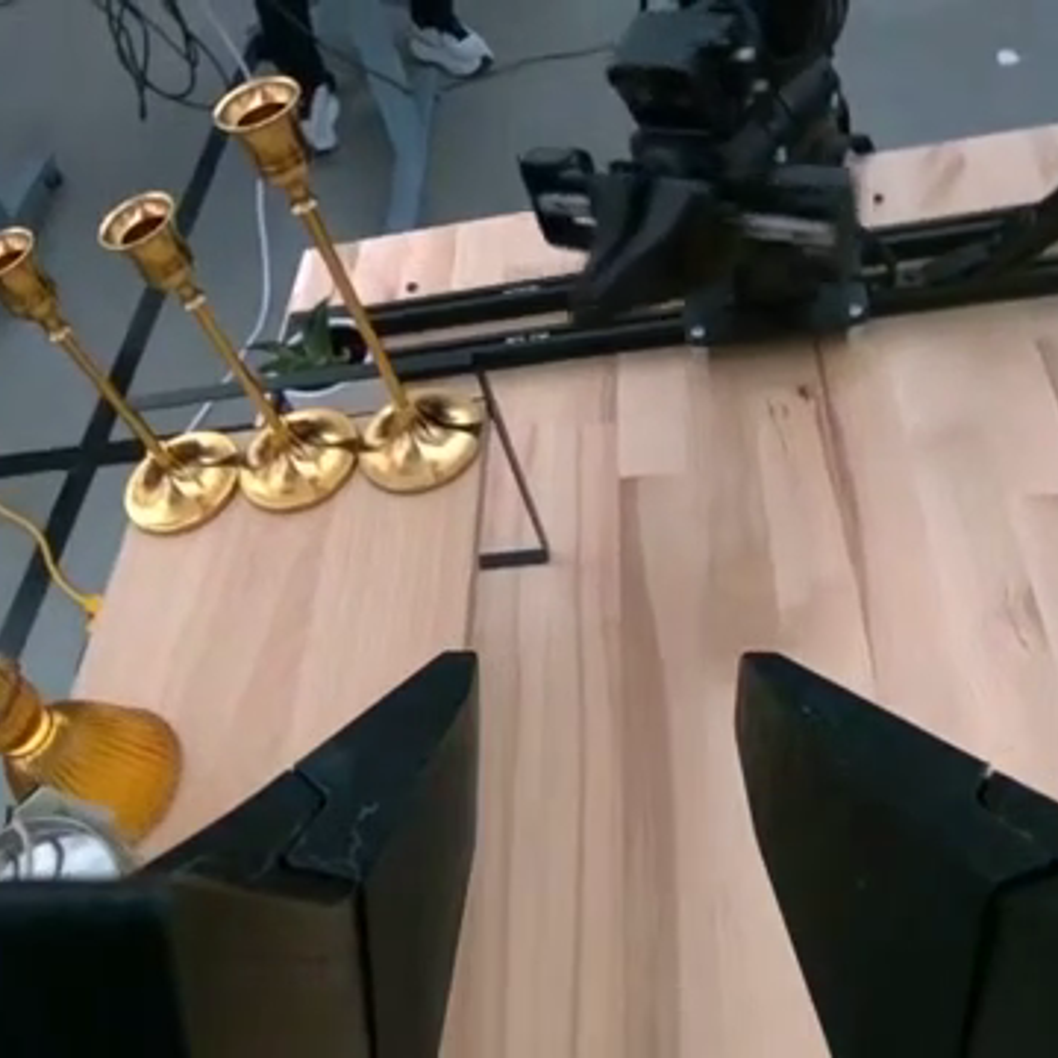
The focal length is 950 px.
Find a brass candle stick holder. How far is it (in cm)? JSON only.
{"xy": [301, 456], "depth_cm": 49.7}
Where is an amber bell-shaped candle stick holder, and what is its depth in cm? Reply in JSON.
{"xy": [92, 750], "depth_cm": 38.9}
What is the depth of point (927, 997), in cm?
6.6
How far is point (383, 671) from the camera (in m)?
0.422
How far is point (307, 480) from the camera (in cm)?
49.2
